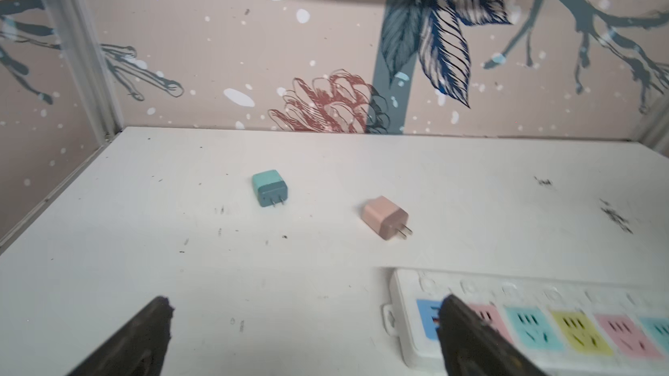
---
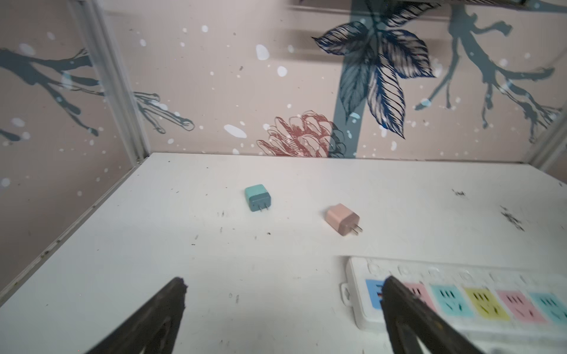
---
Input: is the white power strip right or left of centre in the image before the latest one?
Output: right
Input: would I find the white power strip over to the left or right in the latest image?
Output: right
